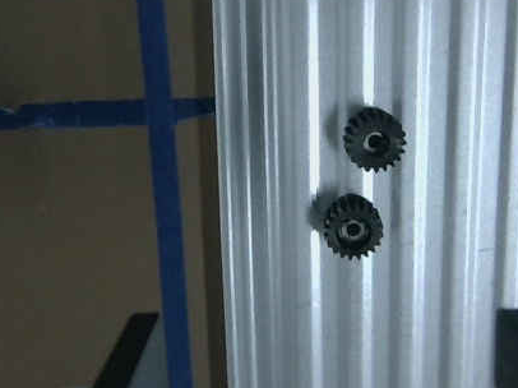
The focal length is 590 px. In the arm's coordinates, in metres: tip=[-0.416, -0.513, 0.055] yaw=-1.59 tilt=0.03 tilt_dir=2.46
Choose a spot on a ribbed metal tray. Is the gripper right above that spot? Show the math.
Ribbed metal tray: at (254, 64)
Going straight down, the gripper lands at: (316, 240)
Error right in the image ≈ -0.021 m
Error up in the image ≈ 0.069 m
Image right, in the arm's axes = (cos(yaw), sin(yaw)) = (cos(-1.59), sin(-1.59)) = (-0.019, -1.000)
Image up, in the arm's axes = (-sin(yaw), cos(yaw)) = (1.000, -0.019)
Move = error right × image right + error up × image up = -0.021 × (-0.019, -1.000) + 0.069 × (1.000, -0.019) = (0.069, 0.020) m
Target = tip + move = (-0.416, -0.513) + (0.069, 0.020) = (-0.347, -0.493) m
Distance to move = √(0.069² + 0.020²) = 0.072 m
Lined up (within 0.02 m)? 0.072 ≥ 0.02, so no
